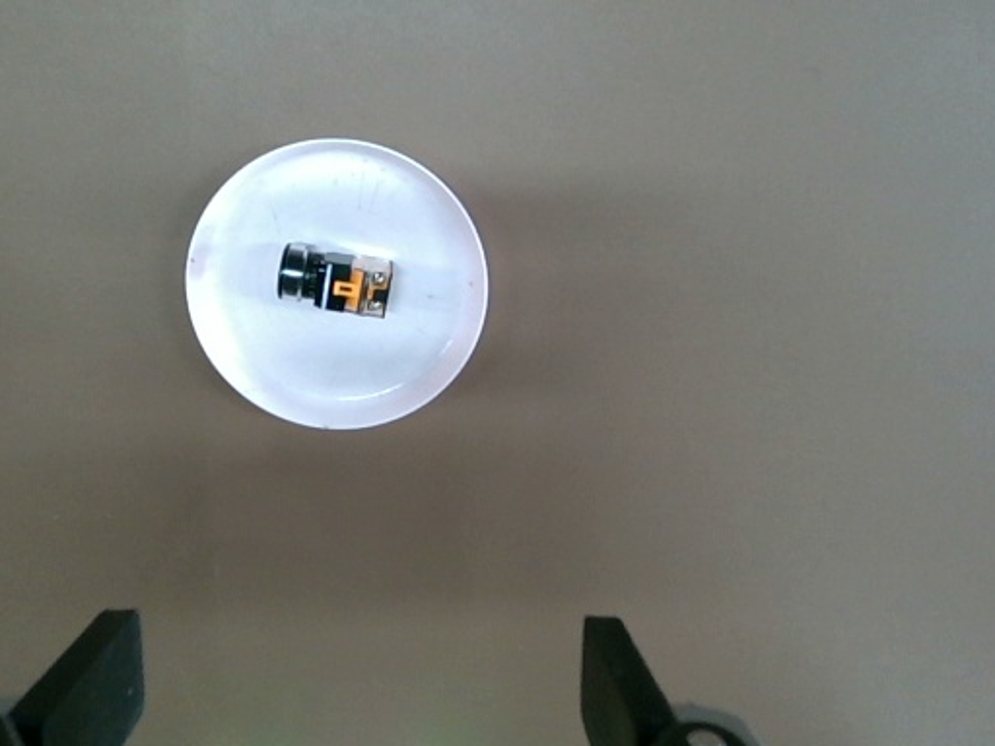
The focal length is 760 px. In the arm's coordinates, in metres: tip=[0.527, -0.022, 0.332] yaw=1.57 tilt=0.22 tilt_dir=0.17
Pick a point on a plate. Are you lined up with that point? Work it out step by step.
Plate: pixel (321, 368)
Spot straight below the gripper: (375, 293)
Offset right in the image ≈ -0.038 m
Offset up in the image ≈ -0.058 m
Image right, in the arm's axes = (cos(yaw), sin(yaw)) = (cos(1.57), sin(1.57)) = (0.001, 1.000)
Image up, in the arm's axes = (-sin(yaw), cos(yaw)) = (-1.000, 0.001)
Move = offset right × image right + offset up × image up = -0.038 × (0.001, 1.000) + (-0.058) × (-1.000, 0.001) = (0.058, -0.038) m
Target = tip + move = (0.527, -0.022) + (0.058, -0.038) = (0.585, -0.060) m
Length of the move = √(0.058² + (-0.038)²) = 0.069 m
Lined up (within 0.02 m)? 0.069 ≥ 0.02, so no
